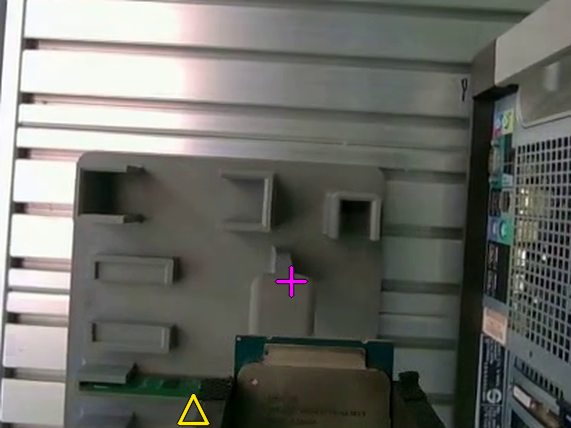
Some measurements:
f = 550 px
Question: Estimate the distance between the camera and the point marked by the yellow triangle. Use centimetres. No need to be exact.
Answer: 39cm

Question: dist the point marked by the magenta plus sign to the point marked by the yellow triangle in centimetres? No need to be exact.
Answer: 19cm

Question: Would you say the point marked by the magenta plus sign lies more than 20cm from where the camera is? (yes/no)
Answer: yes

